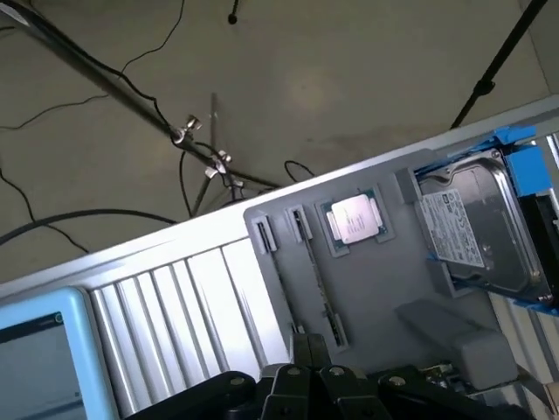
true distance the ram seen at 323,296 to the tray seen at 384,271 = 67 millimeters
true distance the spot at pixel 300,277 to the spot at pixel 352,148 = 955 millimeters
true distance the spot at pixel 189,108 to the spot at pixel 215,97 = 99 millimeters
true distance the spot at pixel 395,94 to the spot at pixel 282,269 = 1090 millimeters
